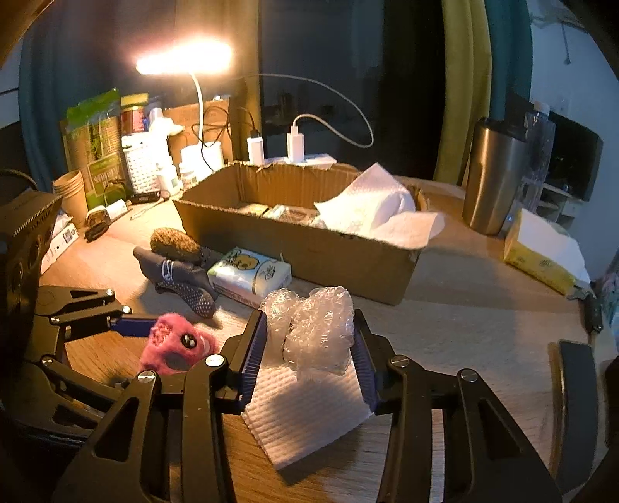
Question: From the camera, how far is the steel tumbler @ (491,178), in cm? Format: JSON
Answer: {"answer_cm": 23.7}

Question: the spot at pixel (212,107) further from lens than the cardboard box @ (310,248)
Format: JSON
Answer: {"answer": true}

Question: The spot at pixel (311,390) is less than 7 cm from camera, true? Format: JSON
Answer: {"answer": false}

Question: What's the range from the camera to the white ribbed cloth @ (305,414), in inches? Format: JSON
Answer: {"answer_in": 4.9}

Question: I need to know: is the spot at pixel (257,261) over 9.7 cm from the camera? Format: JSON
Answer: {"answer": true}

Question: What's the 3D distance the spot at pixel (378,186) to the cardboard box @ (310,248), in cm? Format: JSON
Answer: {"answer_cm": 12.3}

